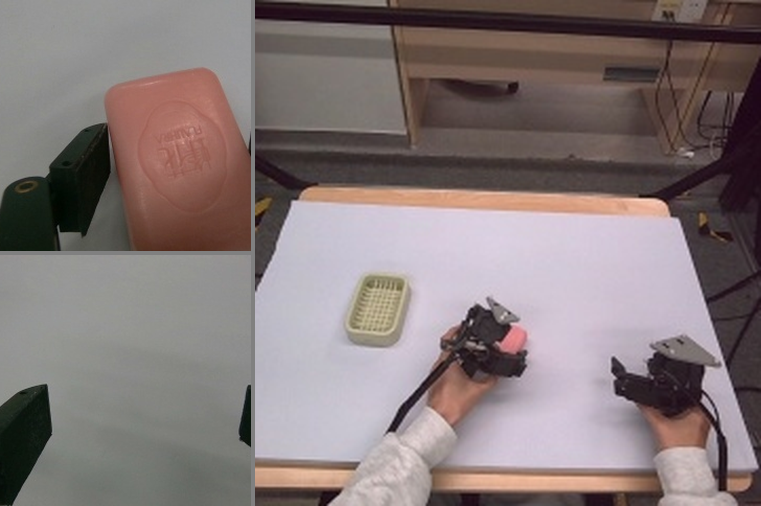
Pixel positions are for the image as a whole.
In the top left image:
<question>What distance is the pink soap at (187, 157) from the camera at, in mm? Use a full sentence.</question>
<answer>The pink soap at (187, 157) has a depth from the camera of 83 mm.</answer>
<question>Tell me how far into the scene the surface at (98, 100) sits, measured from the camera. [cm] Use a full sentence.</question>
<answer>Relative to the camera, the surface at (98, 100) sits at a depth of 12.9 cm.</answer>
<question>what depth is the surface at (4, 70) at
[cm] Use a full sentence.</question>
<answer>The surface at (4, 70) lies at roughly 14.4 cm from the camera.</answer>
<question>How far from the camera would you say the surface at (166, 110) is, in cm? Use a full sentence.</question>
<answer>Looking through the camera, the surface at (166, 110) is about 9.1 cm away.</answer>
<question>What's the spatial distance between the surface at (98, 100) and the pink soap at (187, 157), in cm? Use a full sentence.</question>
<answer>The distance from the surface at (98, 100) to the pink soap at (187, 157) is 6.5 cm.</answer>
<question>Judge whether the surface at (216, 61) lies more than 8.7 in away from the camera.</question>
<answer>no</answer>
